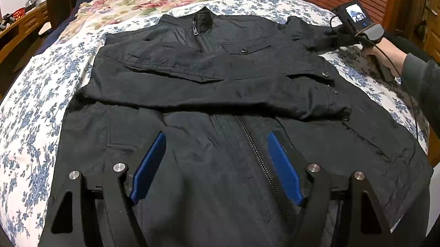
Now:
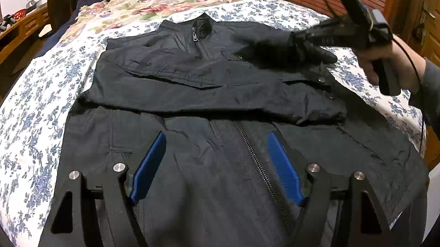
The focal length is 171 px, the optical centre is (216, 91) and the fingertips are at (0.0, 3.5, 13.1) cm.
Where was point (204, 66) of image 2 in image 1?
[205, 60]
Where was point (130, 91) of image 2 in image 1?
[129, 86]
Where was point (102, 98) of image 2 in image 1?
[100, 94]
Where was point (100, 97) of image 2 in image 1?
[98, 93]
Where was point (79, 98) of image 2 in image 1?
[76, 94]
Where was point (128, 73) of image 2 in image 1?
[127, 68]
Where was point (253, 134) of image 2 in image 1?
[255, 129]
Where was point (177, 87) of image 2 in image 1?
[177, 81]
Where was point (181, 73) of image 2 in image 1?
[181, 66]
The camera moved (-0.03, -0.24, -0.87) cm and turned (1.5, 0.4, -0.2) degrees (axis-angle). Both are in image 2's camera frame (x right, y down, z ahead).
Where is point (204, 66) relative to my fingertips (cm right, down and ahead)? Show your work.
In image 1: (205, 60)
Lens distortion: small
With the camera's turn undone = (205, 60) rotated by (-1.5, -0.4, 0.2) degrees = (204, 65)
Parallax in y = 65 - 66 = -1 px, too small to triangulate
Estimated depth ≈ 32.9 cm
Right of the camera = (x - centre x) × depth / focal length = (204 - 216) × 32.9 / 171 = -2.3 cm
Down from the camera = (y - centre y) × depth / focal length = (66 - 91) × 32.9 / 171 = -4.8 cm
Offset = (right, down, depth) - fingertips = (-2.3, -4.8, 32.9) - (0.0, 3.5, 13.1) = (-2.3, -8.3, 19.8) cm
Would the fingertips close on that exact spot? no
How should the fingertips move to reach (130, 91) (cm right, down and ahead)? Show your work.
In image 1: (129, 86)
Lens distortion: small
With the camera's turn undone = (129, 86) rotated by (-1.5, -0.4, 0.2) degrees = (128, 90)
Parallax in x = 128 - 130 = -2 px, too small to triangulate
Estimated depth ≈ 26.3 cm
Right of the camera ≈ -14.4 cm
Down from the camera ≈ -0.1 cm
Offset = (right, down, depth) - fingertips = (-14.4, -0.1, 26.3) - (0.0, 3.5, 13.1) = (-14.4, -3.6, 13.2) cm
Would the fingertips close on that exact spot? no
